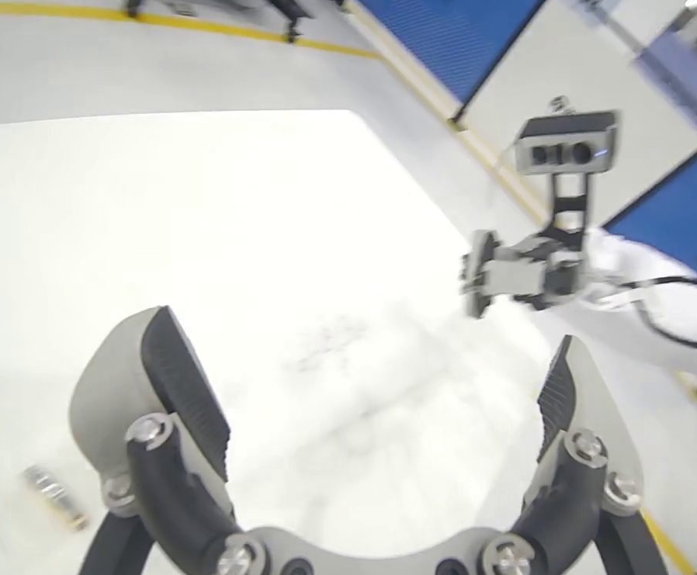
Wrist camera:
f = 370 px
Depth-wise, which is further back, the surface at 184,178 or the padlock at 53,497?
The surface at 184,178
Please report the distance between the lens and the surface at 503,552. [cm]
5.6 cm
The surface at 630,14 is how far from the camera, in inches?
126.0 in
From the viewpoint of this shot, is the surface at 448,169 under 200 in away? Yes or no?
Yes
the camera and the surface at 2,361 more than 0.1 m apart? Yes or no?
Yes
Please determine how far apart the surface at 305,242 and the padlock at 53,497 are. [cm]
33.1 cm
